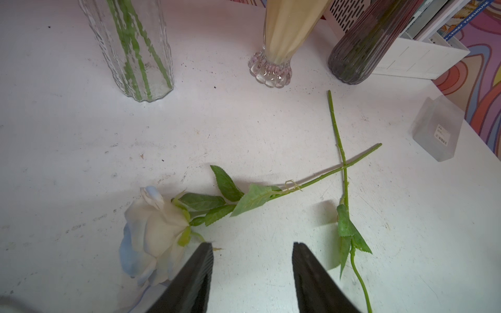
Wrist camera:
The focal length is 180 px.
In the pointing direction, the distance still to close between the jaws and the dark purple ribbed vase at (360,51) is 36 cm.
To face the dark purple ribbed vase at (360,51) head-on, the hand should translate 23 cm to the right and 10 cm up.
Along the tool axis, the green leafy stem at (255,199) sits beyond the tool tip by 9 cm.
